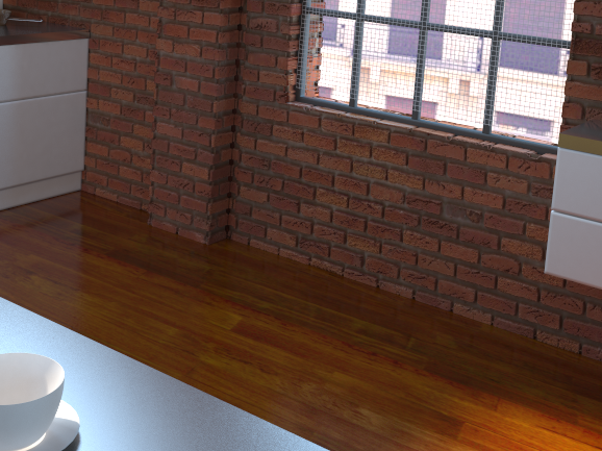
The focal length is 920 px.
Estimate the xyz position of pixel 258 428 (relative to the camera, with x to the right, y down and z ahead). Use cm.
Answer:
(-5, 23, 113)

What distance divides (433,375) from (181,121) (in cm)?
168

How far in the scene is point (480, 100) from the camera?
7.15 meters

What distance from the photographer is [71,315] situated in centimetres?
349

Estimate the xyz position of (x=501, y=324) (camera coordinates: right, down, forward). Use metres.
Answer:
(0.77, 0.37, 3.66)

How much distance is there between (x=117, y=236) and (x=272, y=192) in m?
0.75

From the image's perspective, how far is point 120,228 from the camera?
14.4 feet

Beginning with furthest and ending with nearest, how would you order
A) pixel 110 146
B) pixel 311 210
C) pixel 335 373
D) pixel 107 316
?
pixel 110 146 → pixel 311 210 → pixel 107 316 → pixel 335 373

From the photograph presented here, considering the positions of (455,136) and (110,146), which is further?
(110,146)

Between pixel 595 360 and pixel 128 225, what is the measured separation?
7.13ft

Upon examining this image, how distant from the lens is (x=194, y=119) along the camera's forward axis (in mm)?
4163

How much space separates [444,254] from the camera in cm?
373

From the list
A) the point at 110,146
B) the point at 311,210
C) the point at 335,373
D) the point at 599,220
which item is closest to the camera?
the point at 599,220

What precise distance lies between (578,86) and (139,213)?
2306 mm

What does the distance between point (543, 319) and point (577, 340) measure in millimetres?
137

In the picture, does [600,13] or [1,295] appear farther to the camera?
[1,295]

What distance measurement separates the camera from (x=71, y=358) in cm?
125

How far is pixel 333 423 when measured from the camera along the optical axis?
293 cm

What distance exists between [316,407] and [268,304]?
2.51ft

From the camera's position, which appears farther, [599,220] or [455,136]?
[455,136]

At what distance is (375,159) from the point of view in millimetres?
3828

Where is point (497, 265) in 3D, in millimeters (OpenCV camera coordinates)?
(748, 144, 3608)

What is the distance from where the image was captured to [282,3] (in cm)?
391
